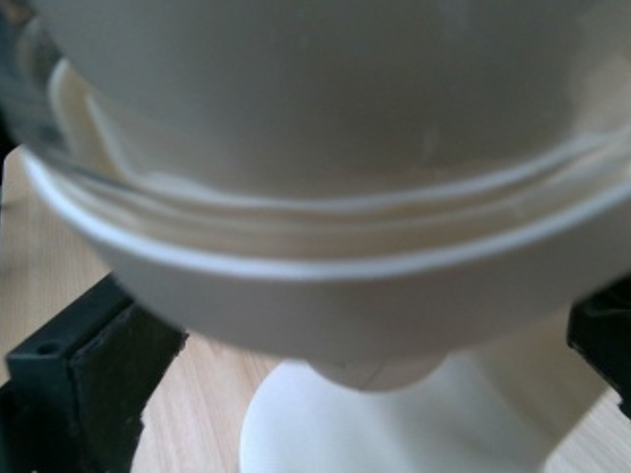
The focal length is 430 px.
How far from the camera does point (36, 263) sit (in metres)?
0.313

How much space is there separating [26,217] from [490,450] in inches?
14.47

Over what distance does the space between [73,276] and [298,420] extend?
193mm

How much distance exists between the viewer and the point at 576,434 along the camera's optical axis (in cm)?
18.8

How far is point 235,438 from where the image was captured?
20.8 centimetres

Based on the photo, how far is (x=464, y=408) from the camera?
189mm

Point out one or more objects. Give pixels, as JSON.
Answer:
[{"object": "cup dispenser", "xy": [353, 198]}]

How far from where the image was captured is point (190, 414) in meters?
0.219

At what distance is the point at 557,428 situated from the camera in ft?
0.627

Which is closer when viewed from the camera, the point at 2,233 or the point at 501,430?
the point at 501,430

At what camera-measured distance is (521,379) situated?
20.9 cm

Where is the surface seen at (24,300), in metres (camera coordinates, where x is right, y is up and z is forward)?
(-0.191, -0.042, 0.289)

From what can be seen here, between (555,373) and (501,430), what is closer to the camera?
(501,430)

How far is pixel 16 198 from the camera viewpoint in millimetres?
373

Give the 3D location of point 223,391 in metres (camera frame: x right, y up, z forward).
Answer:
(-0.048, -0.081, 0.226)

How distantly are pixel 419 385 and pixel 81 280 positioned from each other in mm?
230

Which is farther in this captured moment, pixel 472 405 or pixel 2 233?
pixel 2 233

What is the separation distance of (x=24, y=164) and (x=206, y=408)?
32.7 centimetres
